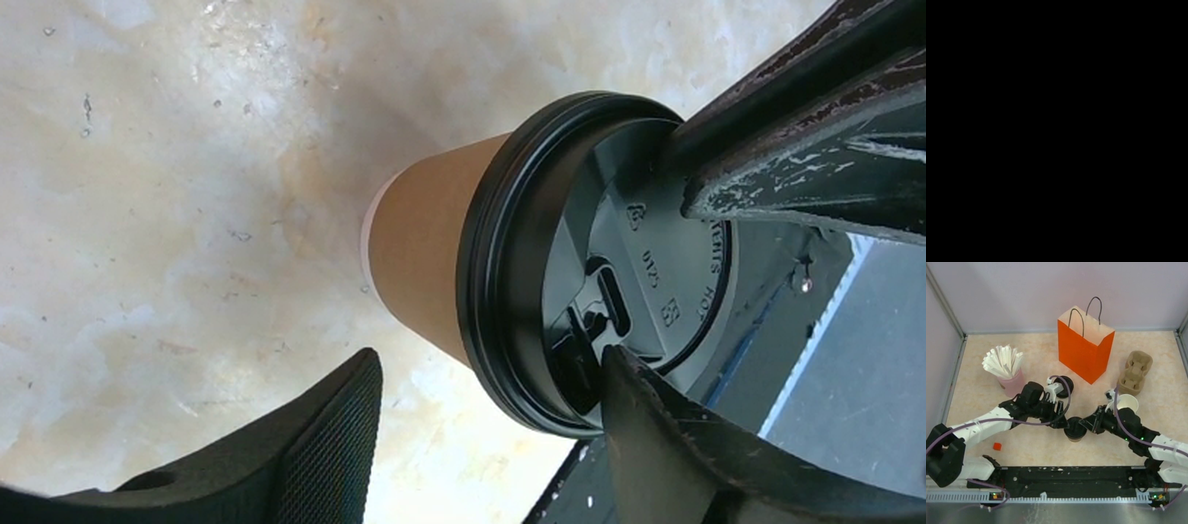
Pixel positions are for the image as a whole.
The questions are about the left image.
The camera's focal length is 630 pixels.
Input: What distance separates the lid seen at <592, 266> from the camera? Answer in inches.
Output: Approximately 5.5 in.
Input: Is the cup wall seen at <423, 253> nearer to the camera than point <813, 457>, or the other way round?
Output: The cup wall seen at <423, 253>.
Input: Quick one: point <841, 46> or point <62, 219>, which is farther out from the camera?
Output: Point <62, 219>.
